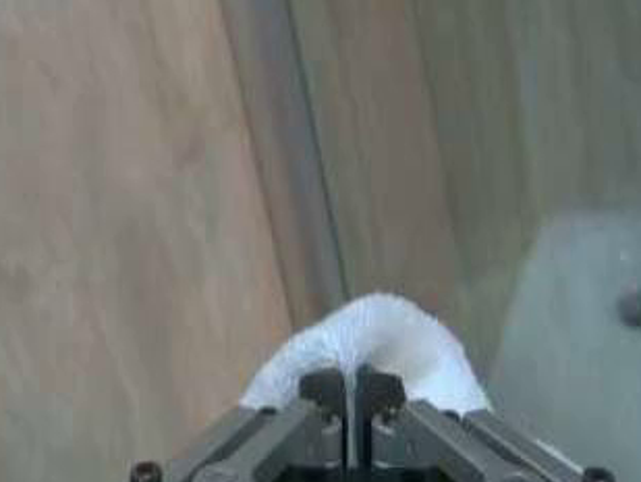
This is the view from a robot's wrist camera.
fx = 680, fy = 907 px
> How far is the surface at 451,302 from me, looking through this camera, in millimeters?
471 millimeters.
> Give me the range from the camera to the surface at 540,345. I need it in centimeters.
46.3 centimeters.
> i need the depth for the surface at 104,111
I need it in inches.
14.1 inches.
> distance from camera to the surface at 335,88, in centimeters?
45.5 centimeters.
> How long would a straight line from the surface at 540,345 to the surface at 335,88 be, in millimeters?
191 millimeters.
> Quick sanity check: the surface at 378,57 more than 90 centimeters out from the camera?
Nope.
